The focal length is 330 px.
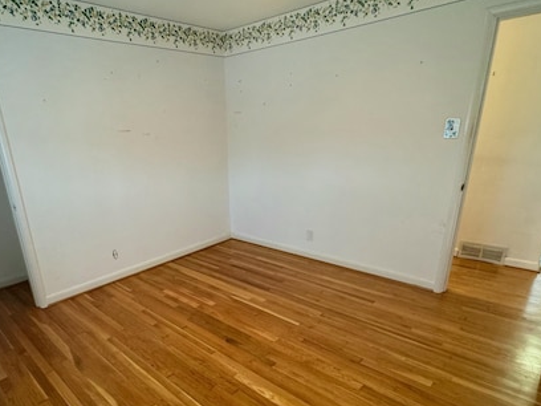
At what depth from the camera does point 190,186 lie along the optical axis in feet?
12.9

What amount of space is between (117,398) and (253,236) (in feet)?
9.41

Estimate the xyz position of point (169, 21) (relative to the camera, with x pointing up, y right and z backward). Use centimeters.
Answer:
(176, -104, -342)

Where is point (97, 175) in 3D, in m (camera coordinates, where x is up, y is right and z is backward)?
(0.25, -1.66, -2.97)

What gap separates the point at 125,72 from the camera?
3.12 meters

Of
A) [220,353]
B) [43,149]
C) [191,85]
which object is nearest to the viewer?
[220,353]

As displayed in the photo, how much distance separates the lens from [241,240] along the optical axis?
449 centimetres

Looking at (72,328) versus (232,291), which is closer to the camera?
(72,328)

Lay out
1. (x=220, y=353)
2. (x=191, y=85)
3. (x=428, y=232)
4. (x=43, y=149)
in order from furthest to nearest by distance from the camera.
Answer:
1. (x=191, y=85)
2. (x=428, y=232)
3. (x=43, y=149)
4. (x=220, y=353)

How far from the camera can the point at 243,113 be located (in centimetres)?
414

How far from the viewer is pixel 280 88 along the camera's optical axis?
149 inches

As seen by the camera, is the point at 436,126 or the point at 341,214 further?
the point at 341,214

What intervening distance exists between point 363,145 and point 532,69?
5.11ft

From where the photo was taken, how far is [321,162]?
363cm

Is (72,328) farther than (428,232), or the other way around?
(428,232)

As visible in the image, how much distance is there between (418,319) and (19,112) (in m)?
3.49

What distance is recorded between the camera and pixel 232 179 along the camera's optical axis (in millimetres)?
4414

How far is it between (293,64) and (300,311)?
8.04 feet

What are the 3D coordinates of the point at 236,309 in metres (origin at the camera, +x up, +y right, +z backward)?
(-0.91, -0.30, -2.68)

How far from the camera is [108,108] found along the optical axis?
3002 millimetres

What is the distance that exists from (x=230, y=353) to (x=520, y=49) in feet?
12.1

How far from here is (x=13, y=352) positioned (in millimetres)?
1983

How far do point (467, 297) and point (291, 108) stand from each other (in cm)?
243
